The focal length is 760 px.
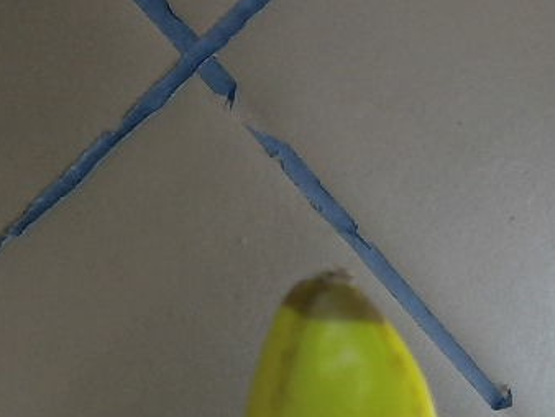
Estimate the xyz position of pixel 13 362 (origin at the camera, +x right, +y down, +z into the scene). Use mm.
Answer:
(-111, 65, 327)

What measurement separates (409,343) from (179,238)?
0.520ft

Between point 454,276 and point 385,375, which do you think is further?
point 454,276

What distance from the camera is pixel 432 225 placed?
0.407 m

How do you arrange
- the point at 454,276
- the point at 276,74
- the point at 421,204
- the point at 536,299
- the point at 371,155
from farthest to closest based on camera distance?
the point at 536,299
the point at 454,276
the point at 421,204
the point at 371,155
the point at 276,74

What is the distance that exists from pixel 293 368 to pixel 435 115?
224 mm

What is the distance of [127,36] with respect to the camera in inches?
11.80

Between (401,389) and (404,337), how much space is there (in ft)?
0.789

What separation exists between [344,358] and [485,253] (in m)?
0.264

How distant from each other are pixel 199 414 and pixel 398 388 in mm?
211

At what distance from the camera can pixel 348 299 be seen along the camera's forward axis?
20.8 centimetres

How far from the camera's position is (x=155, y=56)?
1.008 ft

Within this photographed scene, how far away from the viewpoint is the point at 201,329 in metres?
0.364

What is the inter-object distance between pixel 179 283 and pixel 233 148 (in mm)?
67

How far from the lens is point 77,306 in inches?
13.05

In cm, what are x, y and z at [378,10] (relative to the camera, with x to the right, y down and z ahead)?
(4.7, -9.1, 34.7)

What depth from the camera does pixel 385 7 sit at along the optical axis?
1.140ft

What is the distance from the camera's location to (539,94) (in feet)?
1.344

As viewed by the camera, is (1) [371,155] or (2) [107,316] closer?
(2) [107,316]

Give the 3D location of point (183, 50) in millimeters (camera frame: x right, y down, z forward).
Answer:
(-39, -65, 311)

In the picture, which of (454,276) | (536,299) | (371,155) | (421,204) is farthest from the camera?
(536,299)

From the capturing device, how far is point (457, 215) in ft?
1.355
